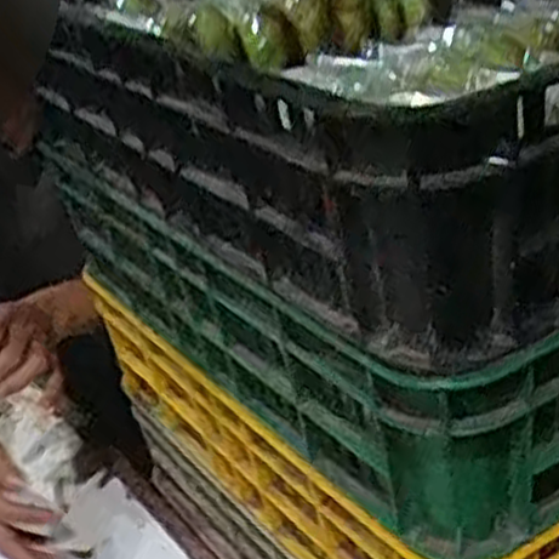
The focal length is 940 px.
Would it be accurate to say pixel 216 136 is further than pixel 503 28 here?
No

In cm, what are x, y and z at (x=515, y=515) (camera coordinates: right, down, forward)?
(13.8, 13.7, 52.4)

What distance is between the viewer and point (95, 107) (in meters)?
0.729

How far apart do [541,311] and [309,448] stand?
200 millimetres

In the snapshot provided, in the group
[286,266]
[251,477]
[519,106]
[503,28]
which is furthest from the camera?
[251,477]

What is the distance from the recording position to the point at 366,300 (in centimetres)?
48.0

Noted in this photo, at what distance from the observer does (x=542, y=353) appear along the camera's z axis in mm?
467

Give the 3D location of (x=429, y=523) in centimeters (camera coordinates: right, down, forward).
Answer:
(8.7, 14.1, 52.6)

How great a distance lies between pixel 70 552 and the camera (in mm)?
955

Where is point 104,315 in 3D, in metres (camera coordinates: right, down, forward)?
(-0.166, 0.037, 0.927)

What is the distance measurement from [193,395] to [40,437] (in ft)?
1.363

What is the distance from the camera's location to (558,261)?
0.483 meters

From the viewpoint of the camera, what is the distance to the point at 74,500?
103.2 cm

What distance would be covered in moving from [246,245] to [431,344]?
0.510 feet

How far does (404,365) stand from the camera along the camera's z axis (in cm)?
46.7

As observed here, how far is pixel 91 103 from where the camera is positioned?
0.734m

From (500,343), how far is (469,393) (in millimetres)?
31

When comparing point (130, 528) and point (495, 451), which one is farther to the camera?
point (130, 528)

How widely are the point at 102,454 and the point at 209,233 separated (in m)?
0.528

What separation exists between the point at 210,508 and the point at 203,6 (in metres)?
0.428

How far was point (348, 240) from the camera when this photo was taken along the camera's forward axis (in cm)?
47.4

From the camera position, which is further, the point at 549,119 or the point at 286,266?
the point at 286,266

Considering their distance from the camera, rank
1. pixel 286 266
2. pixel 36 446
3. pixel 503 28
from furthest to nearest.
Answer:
pixel 36 446, pixel 503 28, pixel 286 266
